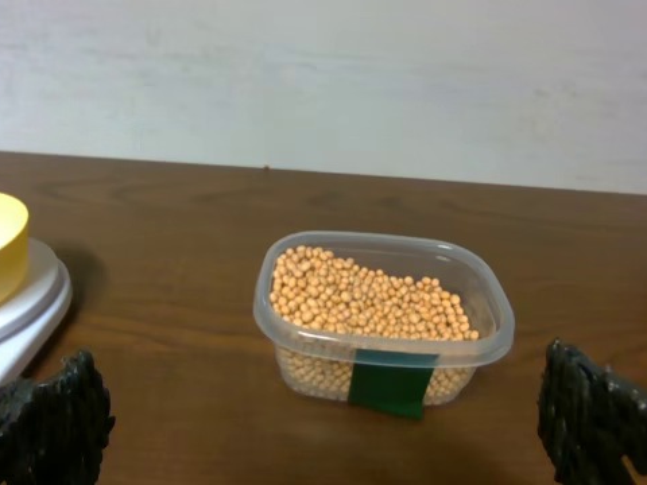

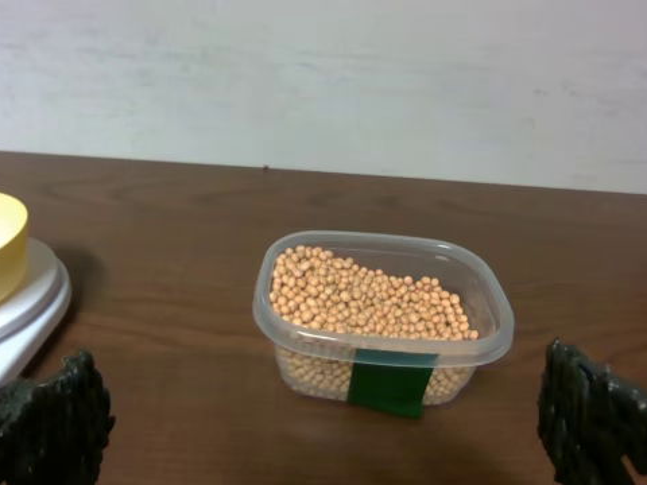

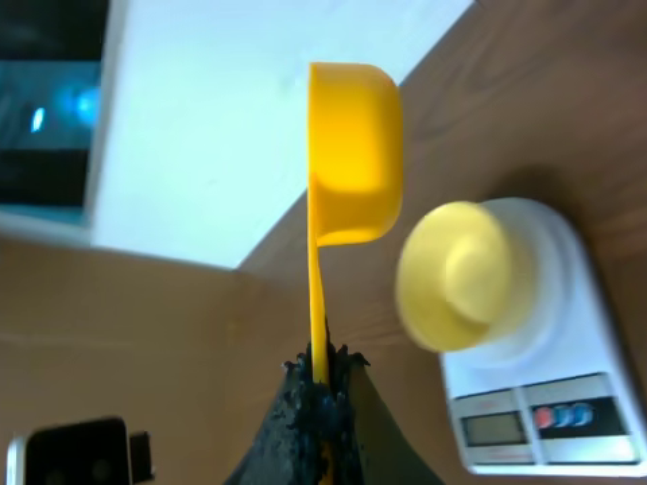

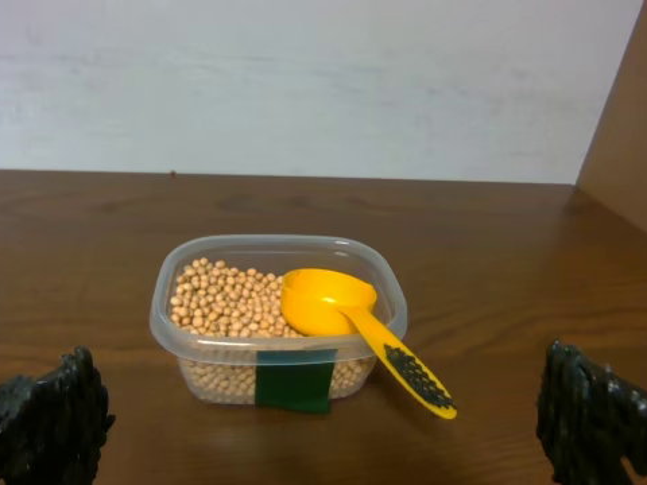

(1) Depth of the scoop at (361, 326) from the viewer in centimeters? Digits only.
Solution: 25.2
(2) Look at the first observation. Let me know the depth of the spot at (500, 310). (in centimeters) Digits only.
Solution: 26.9
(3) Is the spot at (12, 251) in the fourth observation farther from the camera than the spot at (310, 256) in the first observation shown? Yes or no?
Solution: yes
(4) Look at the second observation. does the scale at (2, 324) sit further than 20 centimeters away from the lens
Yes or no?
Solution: yes
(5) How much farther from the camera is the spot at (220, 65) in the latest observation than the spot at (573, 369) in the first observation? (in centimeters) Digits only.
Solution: 44.4
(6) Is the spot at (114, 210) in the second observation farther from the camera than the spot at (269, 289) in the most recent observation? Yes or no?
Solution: yes
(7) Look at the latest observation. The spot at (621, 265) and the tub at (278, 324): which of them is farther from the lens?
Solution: spot at (621, 265)
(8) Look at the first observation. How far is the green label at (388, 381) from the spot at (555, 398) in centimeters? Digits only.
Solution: 18.6
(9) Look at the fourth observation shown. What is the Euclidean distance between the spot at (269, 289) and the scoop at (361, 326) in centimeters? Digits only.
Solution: 8.6
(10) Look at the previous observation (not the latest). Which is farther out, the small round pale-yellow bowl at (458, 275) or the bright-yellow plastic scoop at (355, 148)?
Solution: small round pale-yellow bowl
